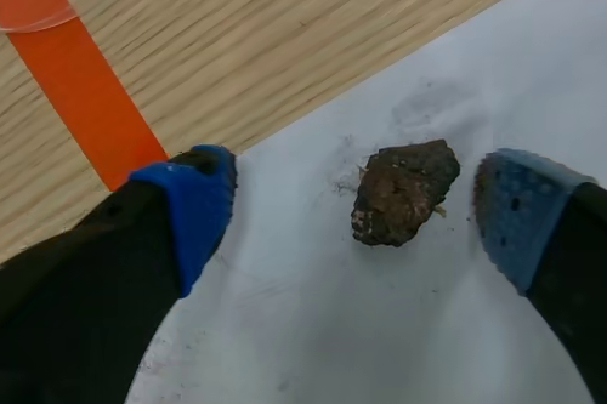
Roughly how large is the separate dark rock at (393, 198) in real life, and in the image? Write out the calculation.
True span ≈ 2.8 cm
Opposite edges: (367, 244), (428, 142)
Span in the image = √((428 − 367)² + (244 − 142)²) = 119 px
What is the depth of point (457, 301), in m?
0.124
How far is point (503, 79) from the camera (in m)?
0.112
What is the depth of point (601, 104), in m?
0.111
